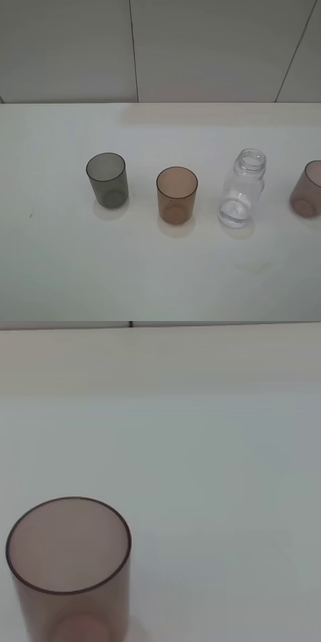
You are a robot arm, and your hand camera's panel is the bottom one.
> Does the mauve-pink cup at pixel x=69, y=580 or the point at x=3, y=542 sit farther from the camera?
I'd go with the point at x=3, y=542.
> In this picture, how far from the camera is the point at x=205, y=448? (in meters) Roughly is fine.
About 0.55 meters from the camera.
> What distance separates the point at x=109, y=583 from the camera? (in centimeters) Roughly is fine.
I'd say 34 centimeters.
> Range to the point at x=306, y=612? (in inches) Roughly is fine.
Approximately 17 inches.
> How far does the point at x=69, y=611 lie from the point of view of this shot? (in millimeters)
345 millimeters or so.
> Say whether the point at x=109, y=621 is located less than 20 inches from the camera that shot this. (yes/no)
Yes.
